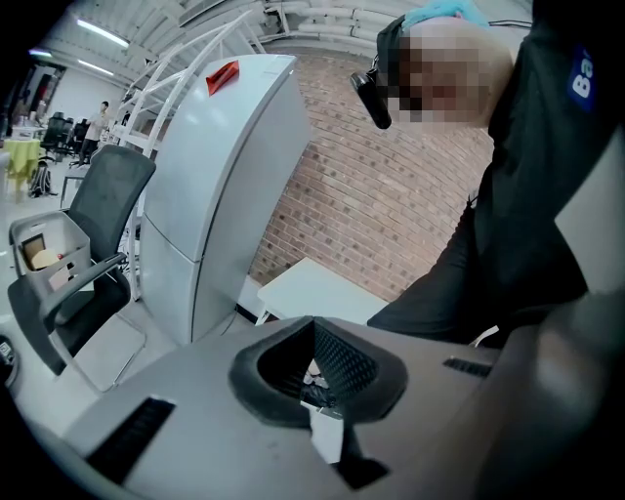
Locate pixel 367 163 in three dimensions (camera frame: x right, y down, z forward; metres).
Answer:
(0.366, -0.556, 0.860)

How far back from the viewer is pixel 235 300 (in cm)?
111.0

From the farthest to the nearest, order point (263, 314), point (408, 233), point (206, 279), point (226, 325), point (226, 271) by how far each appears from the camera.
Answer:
point (226, 325) → point (408, 233) → point (226, 271) → point (206, 279) → point (263, 314)

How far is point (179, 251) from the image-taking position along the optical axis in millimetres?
491

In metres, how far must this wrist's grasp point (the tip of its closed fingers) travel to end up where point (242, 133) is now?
0.556

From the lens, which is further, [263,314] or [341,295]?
[341,295]

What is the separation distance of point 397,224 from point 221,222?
39.22 inches

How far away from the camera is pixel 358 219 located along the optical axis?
926mm

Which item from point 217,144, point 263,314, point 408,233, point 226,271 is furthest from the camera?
point 408,233

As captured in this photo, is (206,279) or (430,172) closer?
(206,279)

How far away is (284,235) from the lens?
1040mm

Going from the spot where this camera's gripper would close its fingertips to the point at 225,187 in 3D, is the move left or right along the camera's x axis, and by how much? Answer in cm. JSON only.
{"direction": "left", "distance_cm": 32.1}

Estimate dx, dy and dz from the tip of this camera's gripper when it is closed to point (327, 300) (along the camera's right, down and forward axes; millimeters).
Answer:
(62, 185, 532)

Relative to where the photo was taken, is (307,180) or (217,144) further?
(307,180)

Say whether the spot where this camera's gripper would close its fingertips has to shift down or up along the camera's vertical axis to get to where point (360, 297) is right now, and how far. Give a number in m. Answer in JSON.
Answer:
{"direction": "down", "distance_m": 0.249}

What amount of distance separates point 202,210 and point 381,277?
105.9 cm

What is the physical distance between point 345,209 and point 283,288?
65.3cm

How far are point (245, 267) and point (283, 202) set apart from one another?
1.748 ft

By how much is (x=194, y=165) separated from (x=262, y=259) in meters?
0.795

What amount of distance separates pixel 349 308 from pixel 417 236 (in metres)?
0.673

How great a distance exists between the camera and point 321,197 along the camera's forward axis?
0.952m

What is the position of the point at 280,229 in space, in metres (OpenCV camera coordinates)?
(-0.225, -0.135, 1.038)

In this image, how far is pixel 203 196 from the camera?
429 mm

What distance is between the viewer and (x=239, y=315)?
3.829 ft

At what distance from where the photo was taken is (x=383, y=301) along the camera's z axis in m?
0.944

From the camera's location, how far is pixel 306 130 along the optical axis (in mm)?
724

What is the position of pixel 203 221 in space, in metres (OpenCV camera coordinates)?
(-0.385, -0.095, 0.451)
